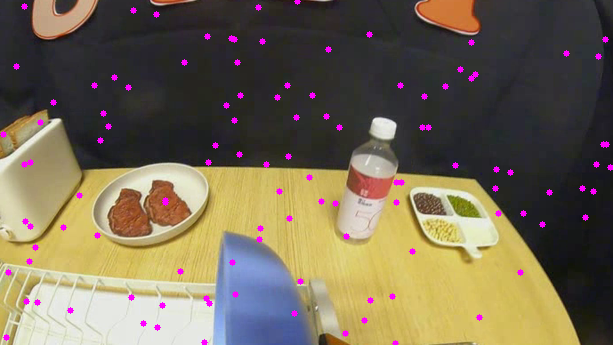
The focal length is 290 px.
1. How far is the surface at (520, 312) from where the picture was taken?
281 millimeters
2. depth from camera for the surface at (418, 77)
510 millimeters
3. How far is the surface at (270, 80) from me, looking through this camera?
512 millimeters
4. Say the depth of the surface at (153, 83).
497 millimeters
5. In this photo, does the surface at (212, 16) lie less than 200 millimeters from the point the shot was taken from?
nope
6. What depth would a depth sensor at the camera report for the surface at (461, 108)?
544 millimeters
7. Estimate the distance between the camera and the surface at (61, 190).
388 millimeters
